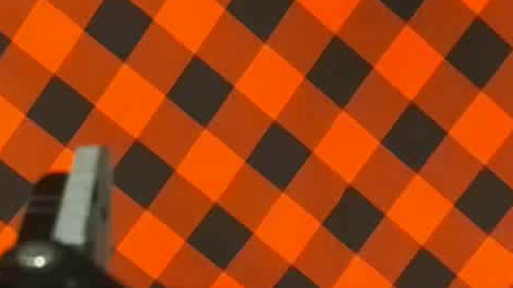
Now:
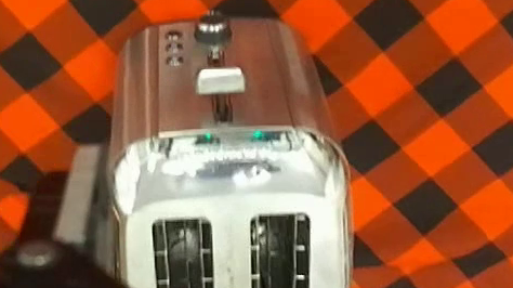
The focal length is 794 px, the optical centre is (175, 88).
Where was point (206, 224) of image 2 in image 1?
out of view
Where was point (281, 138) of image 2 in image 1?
out of view
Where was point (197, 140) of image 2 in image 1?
out of view
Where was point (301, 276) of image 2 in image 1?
out of view
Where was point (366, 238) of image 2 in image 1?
out of view
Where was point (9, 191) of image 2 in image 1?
out of view
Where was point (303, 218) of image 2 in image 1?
out of view
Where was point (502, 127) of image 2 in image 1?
out of view
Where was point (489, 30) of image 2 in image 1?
out of view
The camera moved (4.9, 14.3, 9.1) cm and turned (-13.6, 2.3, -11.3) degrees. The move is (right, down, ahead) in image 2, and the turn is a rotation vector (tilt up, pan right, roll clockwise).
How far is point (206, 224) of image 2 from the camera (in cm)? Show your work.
In image 1: out of view, so can't triangulate
Depth by eye: about 47.7 cm
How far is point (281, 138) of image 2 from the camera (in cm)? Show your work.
In image 1: out of view, so can't triangulate
Depth by eye: about 46.9 cm
